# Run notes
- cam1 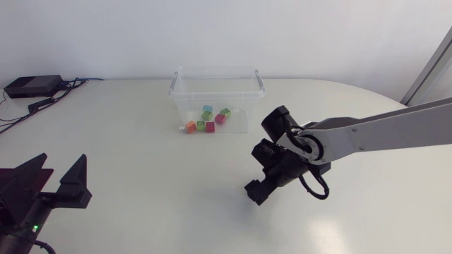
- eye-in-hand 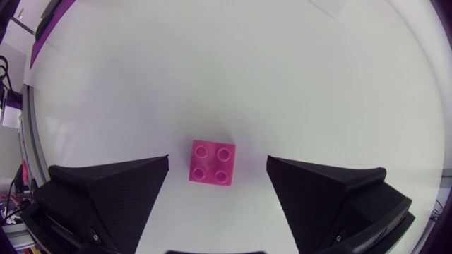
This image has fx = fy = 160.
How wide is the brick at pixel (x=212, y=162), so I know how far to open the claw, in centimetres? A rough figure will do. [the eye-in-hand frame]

3 cm

